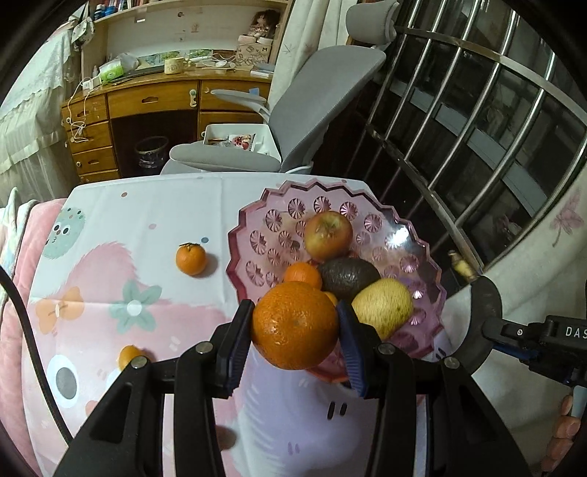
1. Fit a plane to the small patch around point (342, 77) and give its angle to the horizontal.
roughly 69 degrees
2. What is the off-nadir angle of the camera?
roughly 42 degrees
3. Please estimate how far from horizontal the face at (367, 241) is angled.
roughly 35 degrees
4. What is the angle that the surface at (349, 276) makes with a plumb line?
roughly 64 degrees
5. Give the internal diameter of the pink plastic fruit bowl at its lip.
roughly 0.258 metres
